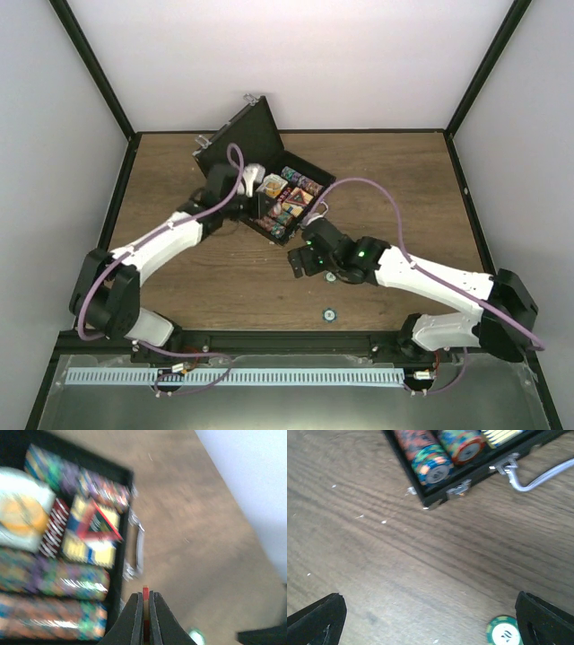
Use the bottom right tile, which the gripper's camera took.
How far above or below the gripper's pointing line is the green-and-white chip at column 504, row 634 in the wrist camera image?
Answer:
10.2cm down relative to the gripper axis.
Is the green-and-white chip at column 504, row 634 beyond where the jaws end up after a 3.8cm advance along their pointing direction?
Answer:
yes
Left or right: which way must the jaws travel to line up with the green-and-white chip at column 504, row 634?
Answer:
Right for the green-and-white chip at column 504, row 634.
